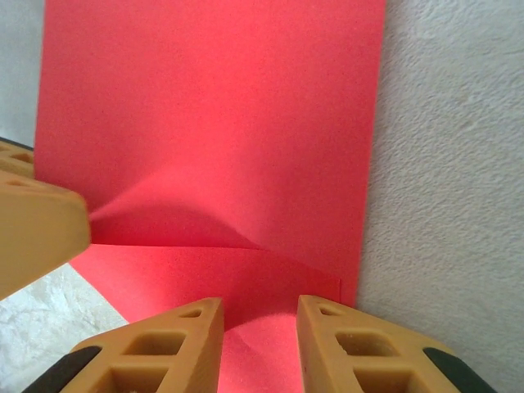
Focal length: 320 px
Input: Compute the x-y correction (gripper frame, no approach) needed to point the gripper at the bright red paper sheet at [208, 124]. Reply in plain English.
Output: The alignment correction needed for the bright red paper sheet at [208, 124] in the end effector's frame is 0.015 meters left and 0.049 meters up.
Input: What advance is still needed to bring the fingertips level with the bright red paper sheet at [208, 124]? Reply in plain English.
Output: The bright red paper sheet at [208, 124] is 0.021 meters ahead.
